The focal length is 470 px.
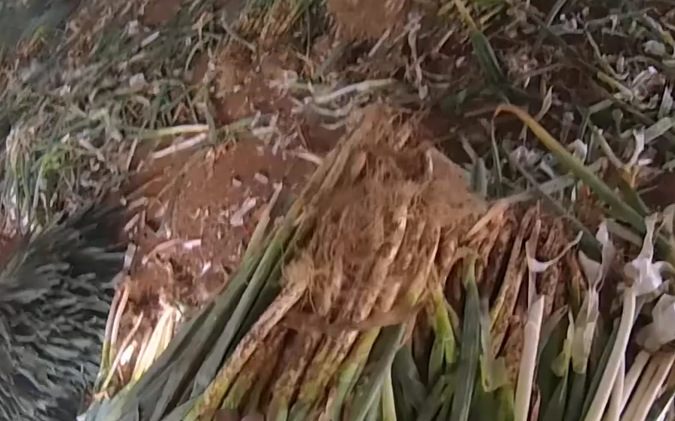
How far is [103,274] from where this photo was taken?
6.321ft

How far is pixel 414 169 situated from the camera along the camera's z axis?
782 mm

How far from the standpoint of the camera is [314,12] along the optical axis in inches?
79.16

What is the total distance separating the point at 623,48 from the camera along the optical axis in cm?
156.5

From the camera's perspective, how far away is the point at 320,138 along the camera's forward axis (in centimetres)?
183.5

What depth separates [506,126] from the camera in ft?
5.017

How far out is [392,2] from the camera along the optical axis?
6.091 feet

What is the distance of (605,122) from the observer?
4.568ft

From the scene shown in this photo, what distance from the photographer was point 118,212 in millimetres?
2151
